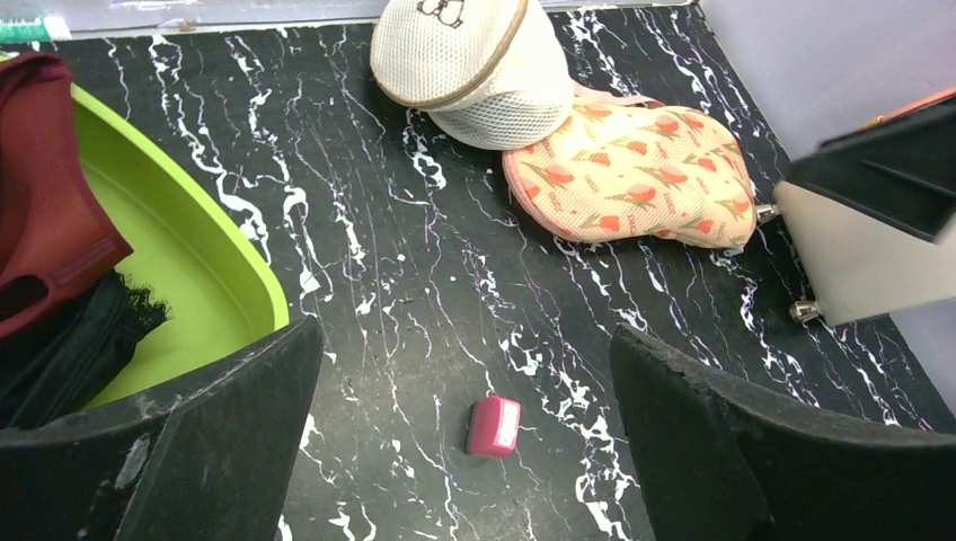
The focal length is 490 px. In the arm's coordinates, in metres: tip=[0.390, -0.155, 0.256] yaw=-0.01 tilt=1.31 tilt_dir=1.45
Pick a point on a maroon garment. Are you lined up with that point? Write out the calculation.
Maroon garment: pixel (44, 193)
Spot straight below the gripper: (344, 423)
Error right in the picture ~ -0.172 m
Error up in the picture ~ 0.089 m
Picture right, in the arm's axes = (cos(yaw), sin(yaw)) = (cos(-0.01), sin(-0.01)) = (1.000, -0.010)
Picture up, in the arm's axes = (-sin(yaw), cos(yaw)) = (0.010, 1.000)
Move = error right * picture right + error up * picture up = -0.172 * (1.000, -0.010) + 0.089 * (0.010, 1.000) = (-0.171, 0.091) m
Target = tip + move = (0.390, -0.155) + (-0.171, 0.091) = (0.219, -0.064) m
Distance to move = sqrt((-0.171)**2 + 0.091**2) = 0.194 m
Lined up (within 0.02 m)? 0.194 >= 0.02, so no
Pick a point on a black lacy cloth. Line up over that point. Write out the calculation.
Black lacy cloth: pixel (80, 338)
Spot straight below the gripper: (344, 423)
Error right in the picture ~ -0.150 m
Error up in the picture ~ 0.027 m
Picture right, in the arm's axes = (cos(yaw), sin(yaw)) = (cos(-0.01), sin(-0.01)) = (1.000, -0.010)
Picture up, in the arm's axes = (-sin(yaw), cos(yaw)) = (0.010, 1.000)
Move = error right * picture right + error up * picture up = -0.150 * (1.000, -0.010) + 0.027 * (0.010, 1.000) = (-0.150, 0.029) m
Target = tip + move = (0.390, -0.155) + (-0.150, 0.029) = (0.240, -0.126) m
Distance to move = sqrt((-0.150)**2 + 0.029**2) = 0.153 m
Lined up before the move (within 0.02 m)? 0.153 >= 0.02, so no
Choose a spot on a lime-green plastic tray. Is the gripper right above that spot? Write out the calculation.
Lime-green plastic tray: pixel (214, 259)
Spot straight below the gripper: (344, 423)
Error right in the picture ~ -0.103 m
Error up in the picture ~ 0.100 m
Picture right, in the arm's axes = (cos(yaw), sin(yaw)) = (cos(-0.01), sin(-0.01)) = (1.000, -0.010)
Picture up, in the arm's axes = (-sin(yaw), cos(yaw)) = (0.010, 1.000)
Move = error right * picture right + error up * picture up = -0.103 * (1.000, -0.010) + 0.100 * (0.010, 1.000) = (-0.102, 0.101) m
Target = tip + move = (0.390, -0.155) + (-0.102, 0.101) = (0.288, -0.054) m
Distance to move = sqrt((-0.102)**2 + 0.101**2) = 0.144 m
Lined up (within 0.02 m)? 0.144 >= 0.02, so no
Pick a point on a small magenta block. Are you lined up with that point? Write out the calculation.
Small magenta block: pixel (494, 425)
Spot straight below the gripper: (344, 423)
Error right in the picture ~ 0.098 m
Error up in the picture ~ -0.002 m
Picture right, in the arm's axes = (cos(yaw), sin(yaw)) = (cos(-0.01), sin(-0.01)) = (1.000, -0.010)
Picture up, in the arm's axes = (-sin(yaw), cos(yaw)) = (0.010, 1.000)
Move = error right * picture right + error up * picture up = 0.098 * (1.000, -0.010) + (-0.002) * (0.010, 1.000) = (0.098, -0.003) m
Target = tip + move = (0.390, -0.155) + (0.098, -0.003) = (0.488, -0.158) m
Distance to move = sqrt(0.098**2 + (-0.003)**2) = 0.098 m
Lined up (within 0.02 m)? 0.098 >= 0.02, so no
